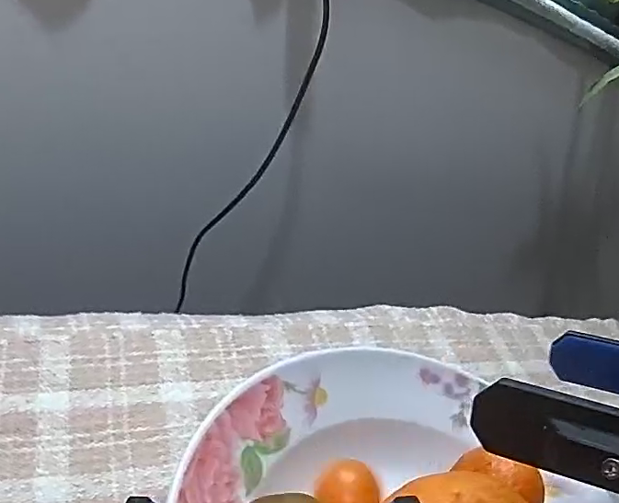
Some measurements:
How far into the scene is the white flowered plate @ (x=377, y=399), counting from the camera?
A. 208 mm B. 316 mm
A
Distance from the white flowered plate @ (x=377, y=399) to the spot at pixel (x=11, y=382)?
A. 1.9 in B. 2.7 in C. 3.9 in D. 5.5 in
D
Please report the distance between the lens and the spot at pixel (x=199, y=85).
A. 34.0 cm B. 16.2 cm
A
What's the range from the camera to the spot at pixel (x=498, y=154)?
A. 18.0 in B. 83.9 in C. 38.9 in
A
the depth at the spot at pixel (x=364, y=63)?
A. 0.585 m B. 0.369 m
B
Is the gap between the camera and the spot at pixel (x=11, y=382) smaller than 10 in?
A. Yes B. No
A
